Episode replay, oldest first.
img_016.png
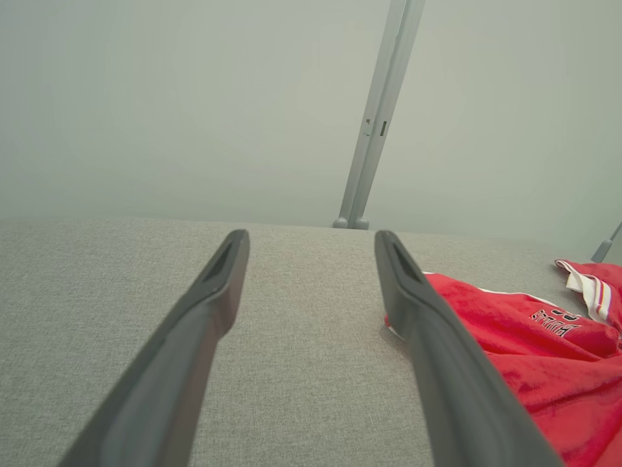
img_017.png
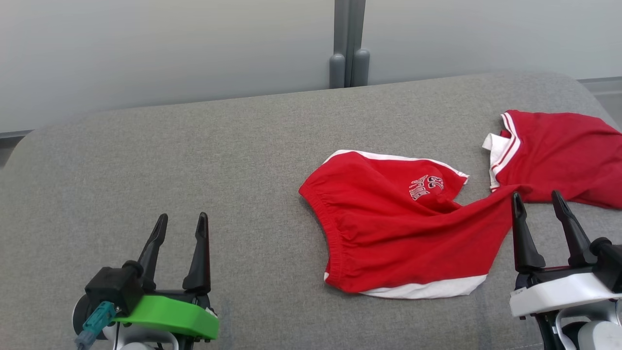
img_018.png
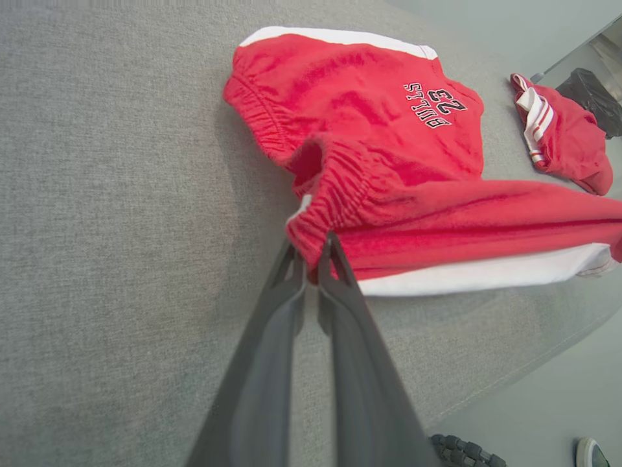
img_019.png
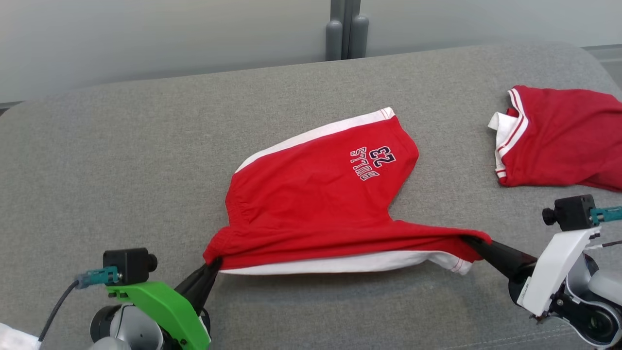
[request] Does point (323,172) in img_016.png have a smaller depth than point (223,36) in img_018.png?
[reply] No.
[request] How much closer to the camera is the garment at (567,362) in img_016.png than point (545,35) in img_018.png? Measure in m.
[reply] 0.657 metres.
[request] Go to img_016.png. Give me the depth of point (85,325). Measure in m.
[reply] About 0.269 metres.
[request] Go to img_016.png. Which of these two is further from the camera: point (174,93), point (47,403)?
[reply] Point (174,93).
